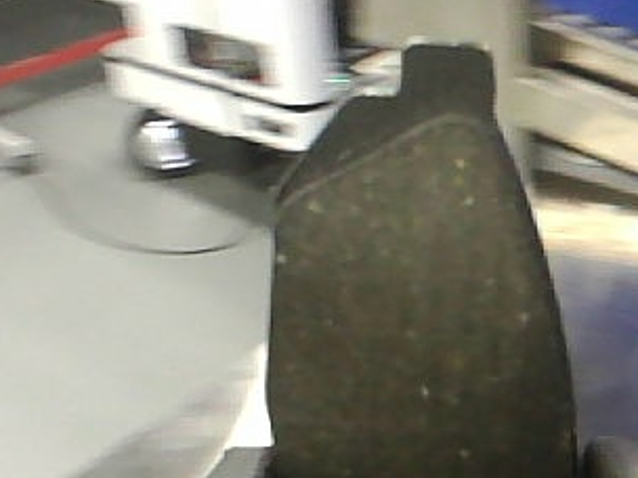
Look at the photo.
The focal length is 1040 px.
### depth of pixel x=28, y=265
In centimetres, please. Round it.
245

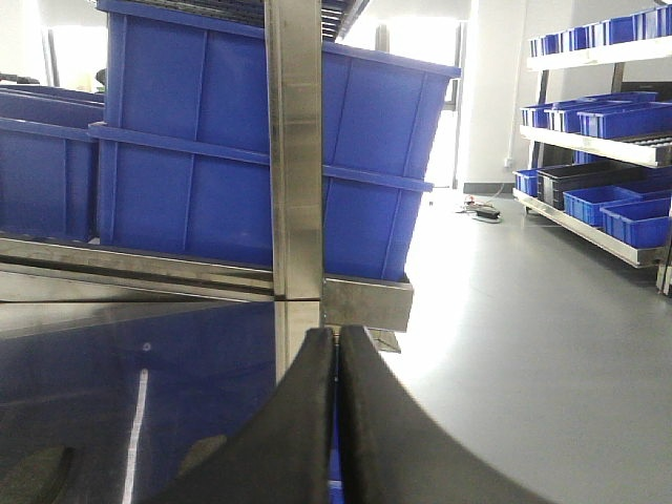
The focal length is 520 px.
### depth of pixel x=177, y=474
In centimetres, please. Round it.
35

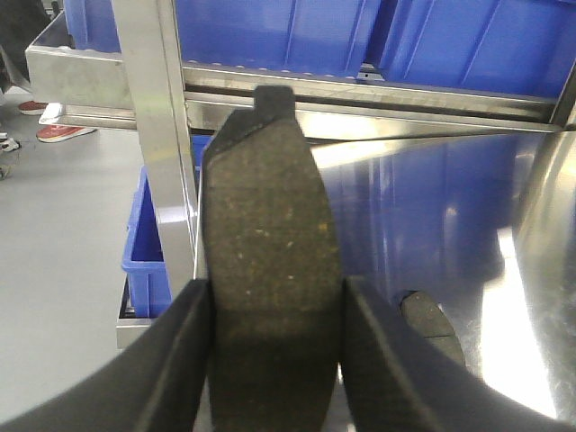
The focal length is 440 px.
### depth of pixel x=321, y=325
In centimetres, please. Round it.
11

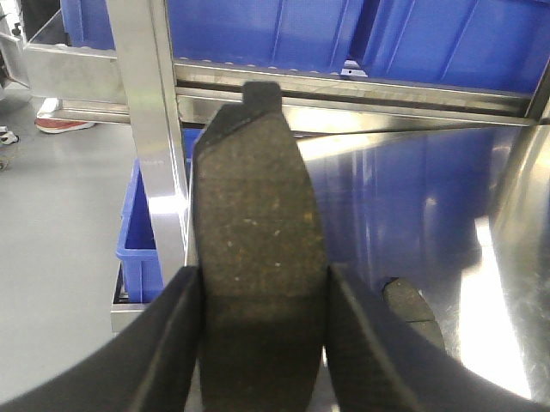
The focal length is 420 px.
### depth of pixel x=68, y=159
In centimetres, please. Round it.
207

